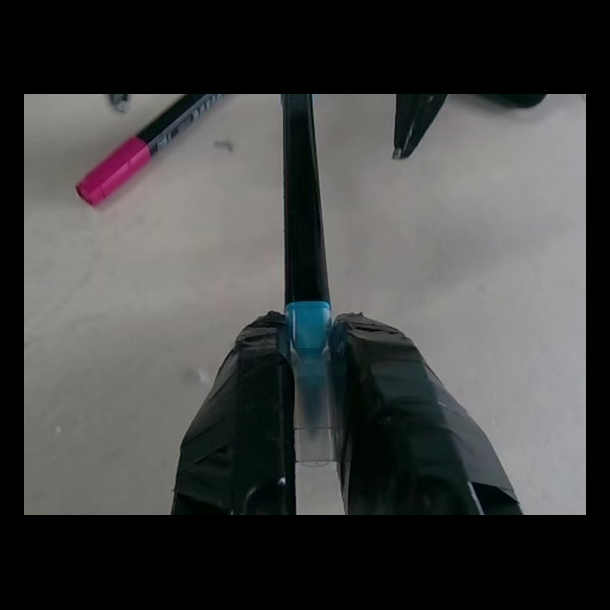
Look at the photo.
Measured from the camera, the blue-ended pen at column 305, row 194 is 11.4 centimeters away.
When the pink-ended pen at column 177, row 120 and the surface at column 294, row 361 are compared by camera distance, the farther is the pink-ended pen at column 177, row 120.
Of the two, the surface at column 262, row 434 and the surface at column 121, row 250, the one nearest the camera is the surface at column 262, row 434.
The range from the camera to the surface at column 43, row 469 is 13.8 centimeters.
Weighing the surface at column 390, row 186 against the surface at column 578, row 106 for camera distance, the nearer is the surface at column 390, row 186.
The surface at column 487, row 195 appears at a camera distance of 22.0 centimeters.
